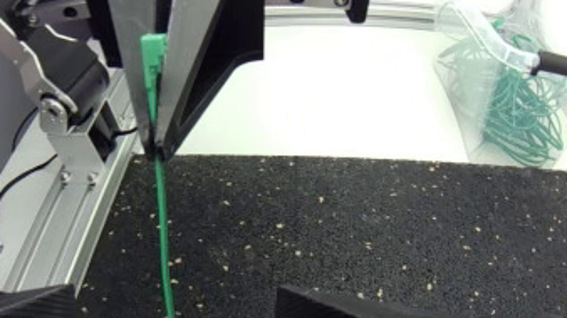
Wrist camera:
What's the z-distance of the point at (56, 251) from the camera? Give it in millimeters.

335 mm

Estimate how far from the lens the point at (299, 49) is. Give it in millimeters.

630 mm

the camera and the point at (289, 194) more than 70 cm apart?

no

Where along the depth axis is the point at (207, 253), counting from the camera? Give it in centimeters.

36 cm

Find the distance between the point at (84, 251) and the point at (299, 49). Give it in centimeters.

46 cm

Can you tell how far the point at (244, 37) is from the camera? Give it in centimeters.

16 cm

